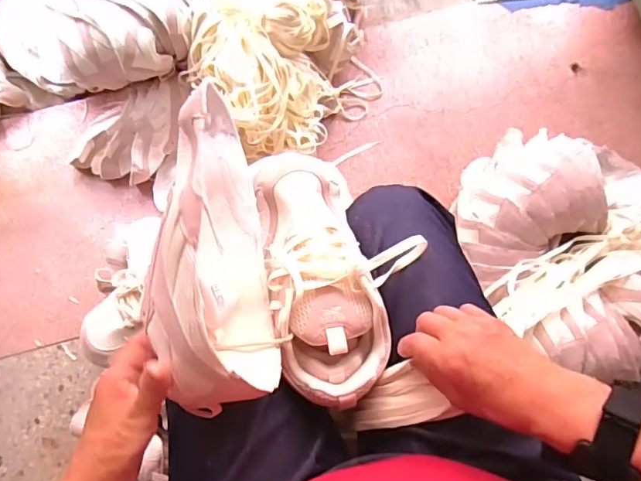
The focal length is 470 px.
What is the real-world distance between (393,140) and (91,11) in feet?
1.949

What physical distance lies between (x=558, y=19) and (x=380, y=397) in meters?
1.008

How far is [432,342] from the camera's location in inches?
14.58

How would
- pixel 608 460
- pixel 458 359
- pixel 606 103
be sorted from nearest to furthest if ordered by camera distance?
pixel 608 460 → pixel 458 359 → pixel 606 103

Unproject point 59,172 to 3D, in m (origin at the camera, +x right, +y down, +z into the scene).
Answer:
(-0.536, -0.140, 0.947)

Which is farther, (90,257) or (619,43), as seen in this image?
(619,43)

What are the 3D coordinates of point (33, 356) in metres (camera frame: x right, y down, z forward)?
(-0.528, 0.213, 0.829)

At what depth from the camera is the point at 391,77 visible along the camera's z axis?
1.037 m

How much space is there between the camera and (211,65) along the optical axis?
2.676 ft

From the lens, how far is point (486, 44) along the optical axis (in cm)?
108.5

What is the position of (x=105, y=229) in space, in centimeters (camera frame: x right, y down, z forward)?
(-42.4, -2.2, 90.9)

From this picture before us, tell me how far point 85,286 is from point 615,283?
930 millimetres

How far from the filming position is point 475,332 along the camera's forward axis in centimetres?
36.3

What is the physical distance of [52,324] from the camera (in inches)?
33.24

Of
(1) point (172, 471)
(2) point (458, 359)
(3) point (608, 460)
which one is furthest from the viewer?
(1) point (172, 471)

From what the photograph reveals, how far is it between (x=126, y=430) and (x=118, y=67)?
0.676 metres

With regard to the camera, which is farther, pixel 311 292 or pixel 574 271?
pixel 574 271

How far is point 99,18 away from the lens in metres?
0.762

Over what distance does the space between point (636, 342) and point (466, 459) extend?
50.7 cm

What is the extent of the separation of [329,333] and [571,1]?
106.2 centimetres

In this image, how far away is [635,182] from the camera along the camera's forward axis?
3.103 ft

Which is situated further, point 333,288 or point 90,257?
point 90,257

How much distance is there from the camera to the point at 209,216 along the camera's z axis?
16.07 inches
